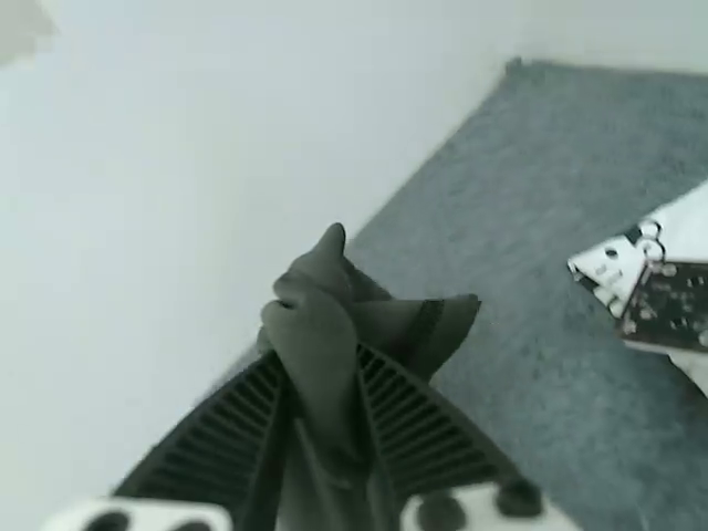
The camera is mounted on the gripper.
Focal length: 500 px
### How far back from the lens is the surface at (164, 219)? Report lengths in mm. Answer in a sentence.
Seen from the camera, the surface at (164, 219) lies at a depth of 447 mm.

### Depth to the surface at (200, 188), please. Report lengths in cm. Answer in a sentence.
The surface at (200, 188) appears at a camera distance of 46.0 cm.

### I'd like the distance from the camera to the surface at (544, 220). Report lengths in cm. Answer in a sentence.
Measured from the camera, the surface at (544, 220) is 50.3 cm away.

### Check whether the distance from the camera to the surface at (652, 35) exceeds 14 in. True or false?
True.

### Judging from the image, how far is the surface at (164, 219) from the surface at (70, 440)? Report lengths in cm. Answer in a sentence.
The distance separating the surface at (164, 219) and the surface at (70, 440) is roughly 21.8 cm.

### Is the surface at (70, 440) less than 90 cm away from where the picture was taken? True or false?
True.

